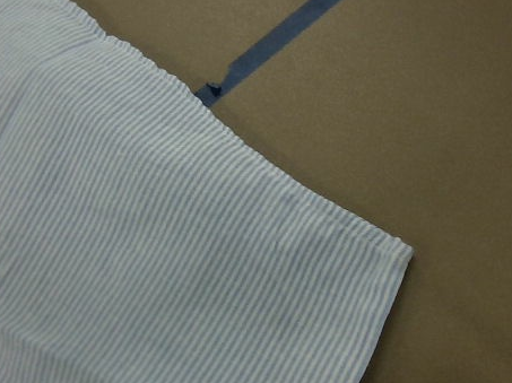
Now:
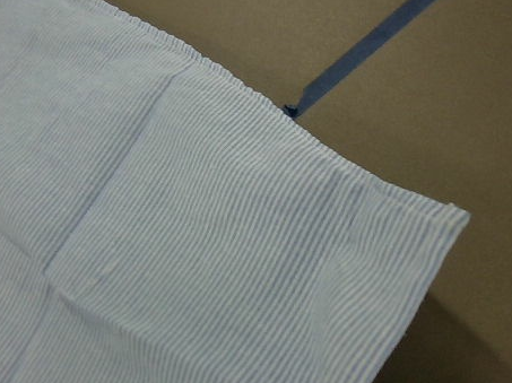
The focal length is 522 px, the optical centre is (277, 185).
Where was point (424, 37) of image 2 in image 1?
[366, 10]
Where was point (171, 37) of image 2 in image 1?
[72, 4]
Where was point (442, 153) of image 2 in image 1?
[383, 141]
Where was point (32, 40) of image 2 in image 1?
out of view
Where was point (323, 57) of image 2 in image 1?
[253, 29]
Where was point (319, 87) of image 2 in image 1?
[246, 64]
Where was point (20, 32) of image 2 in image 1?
out of view
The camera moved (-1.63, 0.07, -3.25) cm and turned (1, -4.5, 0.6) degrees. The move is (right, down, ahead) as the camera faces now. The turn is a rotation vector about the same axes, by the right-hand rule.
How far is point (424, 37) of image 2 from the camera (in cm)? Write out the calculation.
Match in image 1: (366, 10)
Lens distortion: small
Corrected for the turn = (366, 10) rotated by (-1, 4.5, -0.6) degrees = (406, 16)
Disparity in y = 16 - 37 = -21 px
Pixels from centre = 16 - 185 = -169 px
Depth = (focal length * move down - pixels from centre * move ahead) / disparity = (522 * 0.07 - (-169) * (-3.25)) / (-21) = (36.54 - 549.25) / (-21) = -512.71 / (-21) = 24.4 cm
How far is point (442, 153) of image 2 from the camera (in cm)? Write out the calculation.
Match in image 1: (383, 141)
Lens distortion: small
Corrected for the turn = (383, 141) rotated by (-1, 4.5, -0.6) degrees = (426, 148)
Disparity in x = 426 - 442 = -16 px
Pixels from centre = 426 - 277 = 149 px
Depth = (focal length * move right - pixels from centre * move ahead) / disparity = (522 * (-1.63) - 149 * (-3.25)) / (-16) = (-850.86 - (-484.25)) / (-16) = -366.61 / (-16) = 22.9 cm
